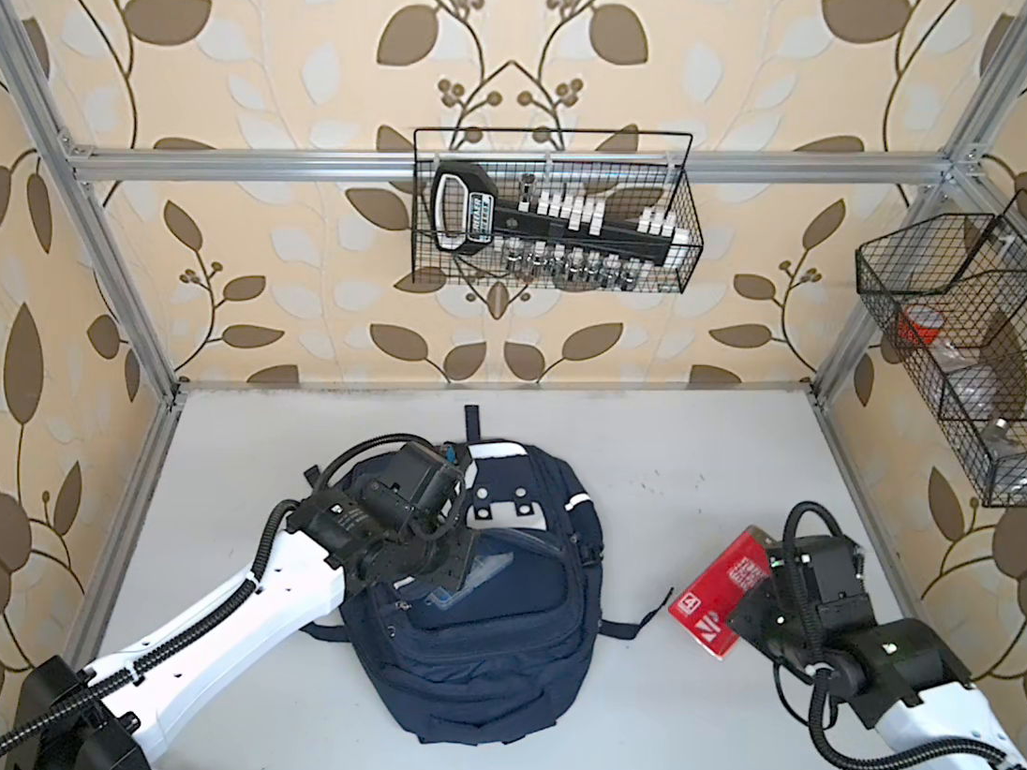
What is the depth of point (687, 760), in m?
0.85
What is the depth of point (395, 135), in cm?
92.0
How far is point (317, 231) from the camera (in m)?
1.03
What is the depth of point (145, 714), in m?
0.42
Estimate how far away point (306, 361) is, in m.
1.23
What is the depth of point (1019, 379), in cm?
80.1
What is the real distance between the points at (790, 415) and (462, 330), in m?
0.59
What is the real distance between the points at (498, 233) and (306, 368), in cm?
49.0
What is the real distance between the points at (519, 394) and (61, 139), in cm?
77.6
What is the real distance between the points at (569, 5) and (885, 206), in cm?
55.0
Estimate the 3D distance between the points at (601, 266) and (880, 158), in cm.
41.7
